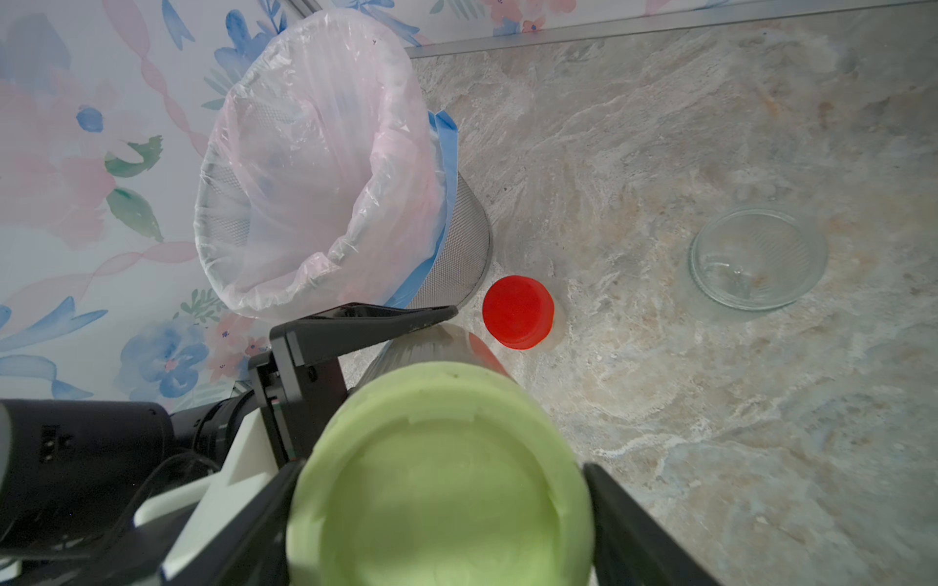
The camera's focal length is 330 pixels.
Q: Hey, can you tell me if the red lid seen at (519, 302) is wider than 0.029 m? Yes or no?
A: yes
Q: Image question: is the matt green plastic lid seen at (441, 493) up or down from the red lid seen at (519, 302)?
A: down
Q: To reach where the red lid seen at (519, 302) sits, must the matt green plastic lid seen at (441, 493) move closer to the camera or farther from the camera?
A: farther
